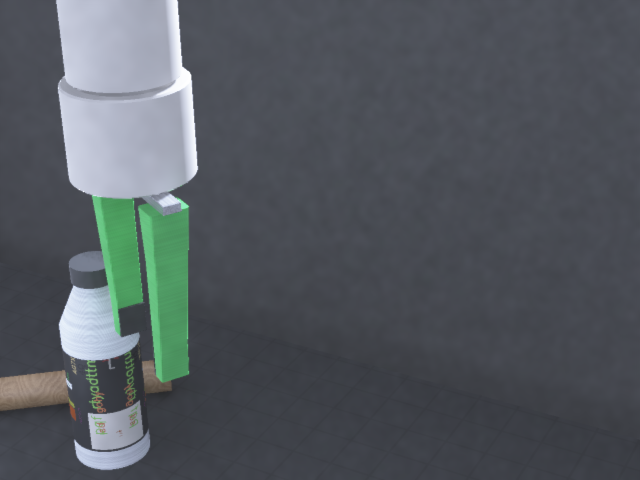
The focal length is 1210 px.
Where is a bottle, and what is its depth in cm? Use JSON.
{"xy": [102, 372], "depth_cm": 81.1}
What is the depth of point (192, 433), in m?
0.883
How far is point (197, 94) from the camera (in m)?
1.010
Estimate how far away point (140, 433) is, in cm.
85.0
